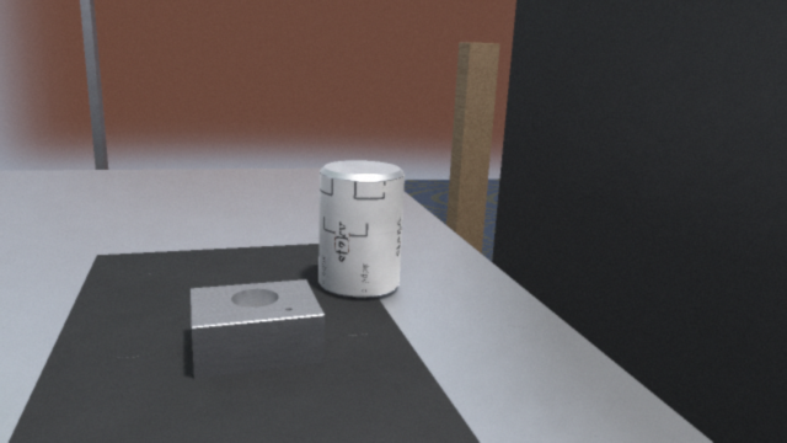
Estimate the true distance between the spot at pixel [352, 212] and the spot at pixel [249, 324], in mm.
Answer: 144
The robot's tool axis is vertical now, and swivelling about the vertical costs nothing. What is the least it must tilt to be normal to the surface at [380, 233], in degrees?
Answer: 90
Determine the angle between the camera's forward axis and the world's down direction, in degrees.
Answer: 74
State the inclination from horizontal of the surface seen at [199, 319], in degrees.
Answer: 0
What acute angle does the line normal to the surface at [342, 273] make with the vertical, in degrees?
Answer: 90
